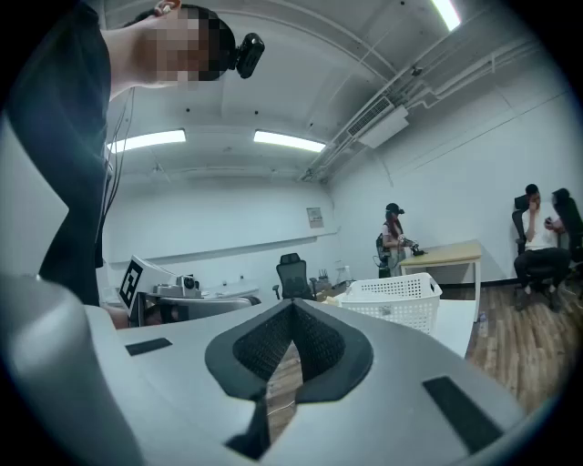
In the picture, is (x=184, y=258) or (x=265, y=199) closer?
(x=184, y=258)

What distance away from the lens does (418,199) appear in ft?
6.121

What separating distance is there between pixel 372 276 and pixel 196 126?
14.521ft

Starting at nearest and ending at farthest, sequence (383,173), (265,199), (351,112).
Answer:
1. (351,112)
2. (383,173)
3. (265,199)

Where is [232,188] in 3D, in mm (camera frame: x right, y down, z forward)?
(-1320, -980, 2877)

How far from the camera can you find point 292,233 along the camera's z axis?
127.73 inches

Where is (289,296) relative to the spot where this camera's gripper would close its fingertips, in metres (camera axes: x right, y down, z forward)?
(-0.036, 1.006, 2.068)

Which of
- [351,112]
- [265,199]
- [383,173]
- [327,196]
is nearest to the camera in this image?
[351,112]

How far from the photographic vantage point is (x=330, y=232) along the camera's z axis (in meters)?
3.681

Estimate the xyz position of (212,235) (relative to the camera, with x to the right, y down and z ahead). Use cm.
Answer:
(-158.2, 5.4, 254.6)

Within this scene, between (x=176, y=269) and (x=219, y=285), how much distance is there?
3.049 feet

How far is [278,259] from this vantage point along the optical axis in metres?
3.058

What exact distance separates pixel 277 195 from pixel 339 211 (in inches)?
68.43

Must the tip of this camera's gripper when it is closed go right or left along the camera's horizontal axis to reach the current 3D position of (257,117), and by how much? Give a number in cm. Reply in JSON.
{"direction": "left", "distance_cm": 56.3}

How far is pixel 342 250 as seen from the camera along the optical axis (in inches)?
145.05

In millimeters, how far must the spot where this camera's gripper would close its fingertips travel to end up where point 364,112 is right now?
2677

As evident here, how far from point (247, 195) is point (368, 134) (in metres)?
2.688

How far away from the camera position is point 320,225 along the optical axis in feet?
11.789

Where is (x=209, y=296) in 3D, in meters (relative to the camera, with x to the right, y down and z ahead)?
(-1.189, 0.917, 1.712)

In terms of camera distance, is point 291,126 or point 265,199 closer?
point 291,126

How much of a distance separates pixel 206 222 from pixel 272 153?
2010mm

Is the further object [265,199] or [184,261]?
[265,199]

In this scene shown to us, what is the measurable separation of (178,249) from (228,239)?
3.293 feet

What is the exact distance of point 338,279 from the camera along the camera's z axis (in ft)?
11.646

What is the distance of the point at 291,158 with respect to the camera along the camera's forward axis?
3021 millimetres

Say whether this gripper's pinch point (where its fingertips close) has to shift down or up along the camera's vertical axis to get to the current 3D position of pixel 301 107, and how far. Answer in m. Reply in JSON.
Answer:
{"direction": "up", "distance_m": 2.119}

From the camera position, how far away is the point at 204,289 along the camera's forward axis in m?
2.293
